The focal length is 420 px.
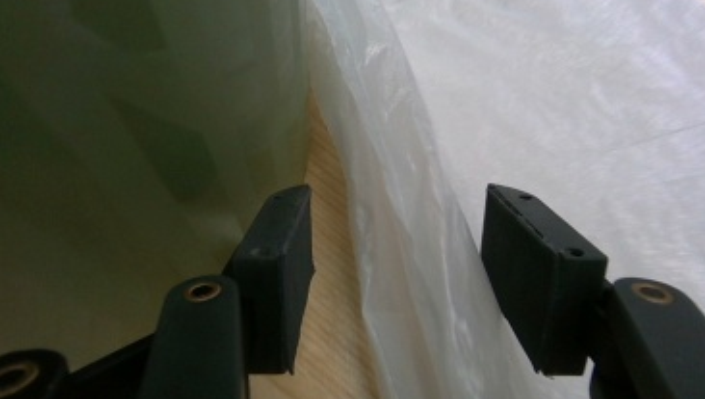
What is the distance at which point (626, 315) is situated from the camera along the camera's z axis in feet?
0.202

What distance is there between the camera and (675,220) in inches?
5.31

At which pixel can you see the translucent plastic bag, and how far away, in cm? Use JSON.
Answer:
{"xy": [569, 137], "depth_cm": 15.6}

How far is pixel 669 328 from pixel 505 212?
0.121 ft

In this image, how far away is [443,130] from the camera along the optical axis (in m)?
0.160

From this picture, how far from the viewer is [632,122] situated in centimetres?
15.9

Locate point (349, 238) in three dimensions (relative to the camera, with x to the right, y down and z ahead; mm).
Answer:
(-1, 11, 124)

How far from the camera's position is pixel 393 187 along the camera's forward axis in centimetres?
12.7

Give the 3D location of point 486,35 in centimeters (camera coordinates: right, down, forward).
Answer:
(6.2, -7.6, 19.1)

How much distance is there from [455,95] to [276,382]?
0.409 ft

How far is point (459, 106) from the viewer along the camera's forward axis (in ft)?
0.546

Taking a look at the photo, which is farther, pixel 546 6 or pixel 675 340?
pixel 546 6

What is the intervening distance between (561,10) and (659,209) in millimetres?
114

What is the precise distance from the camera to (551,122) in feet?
0.526

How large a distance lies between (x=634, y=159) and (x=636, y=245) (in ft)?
0.122

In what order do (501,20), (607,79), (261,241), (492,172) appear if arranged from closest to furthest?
(261,241) < (492,172) < (607,79) < (501,20)

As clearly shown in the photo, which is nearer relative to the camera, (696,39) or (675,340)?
(675,340)

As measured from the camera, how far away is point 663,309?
62 mm
